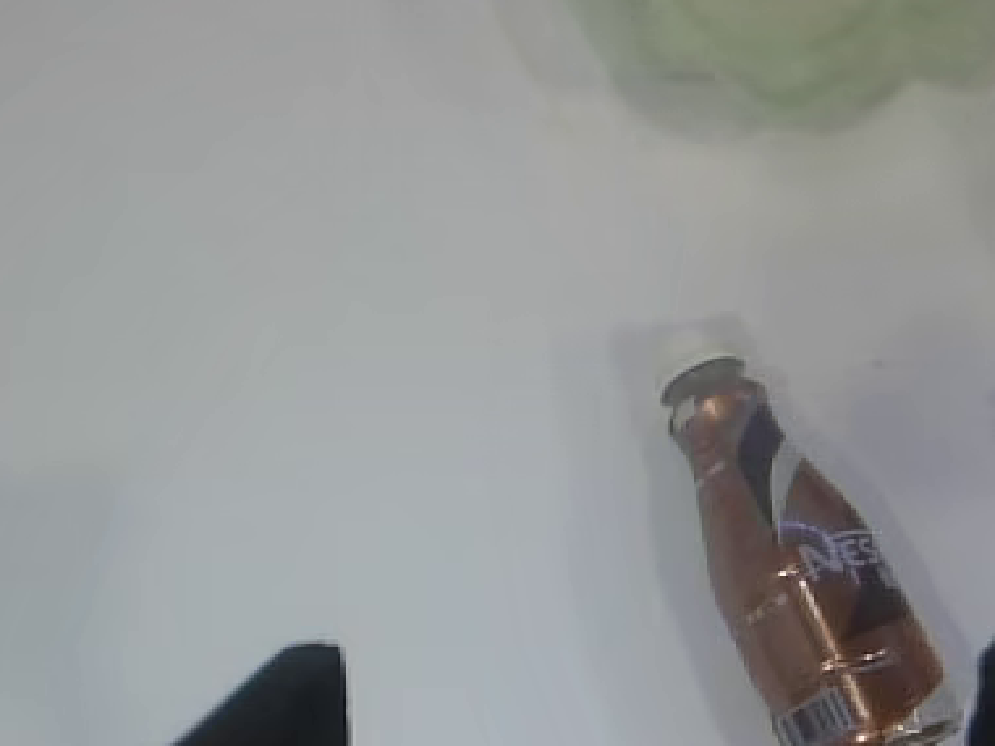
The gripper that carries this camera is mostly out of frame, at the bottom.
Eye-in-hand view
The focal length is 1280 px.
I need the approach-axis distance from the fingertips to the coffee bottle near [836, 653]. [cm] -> 24.3 centimeters
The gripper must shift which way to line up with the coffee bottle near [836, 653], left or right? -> right
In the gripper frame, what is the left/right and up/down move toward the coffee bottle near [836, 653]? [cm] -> right by 5.9 centimeters, down by 14.6 centimeters
